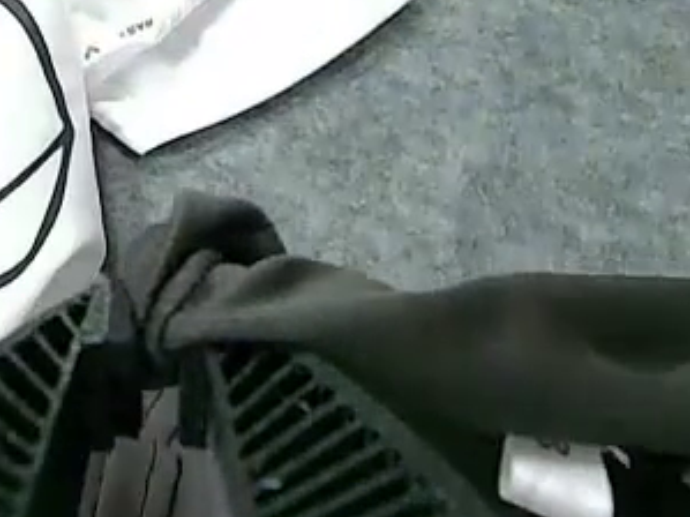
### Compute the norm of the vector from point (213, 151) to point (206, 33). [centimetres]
4

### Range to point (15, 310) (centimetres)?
29

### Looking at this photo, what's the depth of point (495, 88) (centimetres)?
33

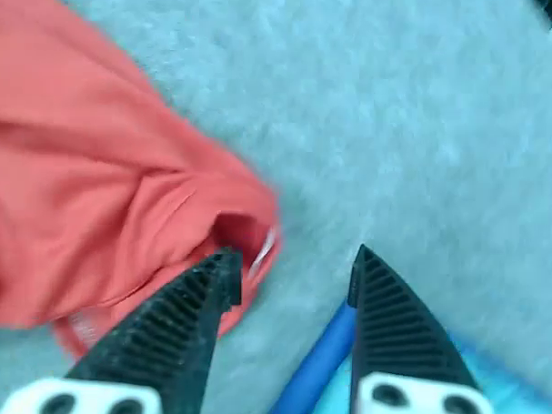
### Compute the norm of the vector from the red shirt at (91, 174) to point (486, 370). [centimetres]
27

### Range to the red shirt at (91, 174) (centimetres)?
21

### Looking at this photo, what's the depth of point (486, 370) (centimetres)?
27

